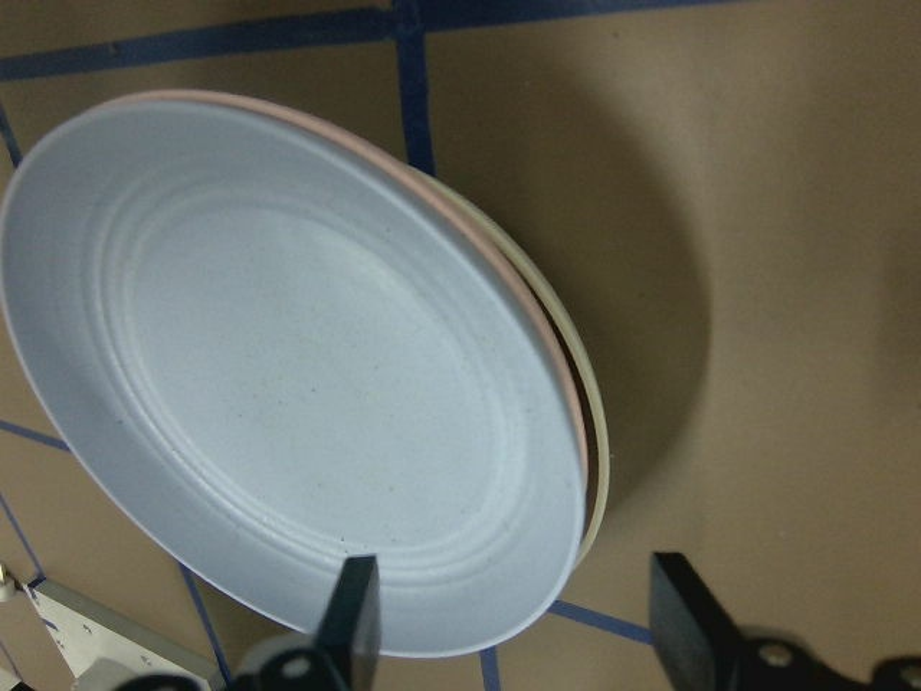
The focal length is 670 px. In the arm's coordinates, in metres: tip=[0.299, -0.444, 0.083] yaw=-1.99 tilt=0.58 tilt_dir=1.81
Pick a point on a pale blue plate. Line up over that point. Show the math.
Pale blue plate: at (289, 375)
Going straight down, the gripper lands at: (576, 477)
Gap right in the image ~ -0.125 m
Gap up in the image ~ -0.003 m
Image right, in the arm's axes = (cos(yaw), sin(yaw)) = (cos(-1.99), sin(-1.99)) = (-0.407, -0.913)
Image up, in the arm's axes = (-sin(yaw), cos(yaw)) = (0.913, -0.407)
Move = gap right * image right + gap up * image up = -0.125 * (-0.407, -0.913) + (-0.003) * (0.913, -0.407) = (0.048, 0.115) m
New position = tip + move = (0.299, -0.444) + (0.048, 0.115) = (0.347, -0.329) m
Distance to move = sqrt(0.048**2 + 0.115**2) = 0.125 m
Lined up to begin with (within 0.02 m)? 0.125 >= 0.02, so no
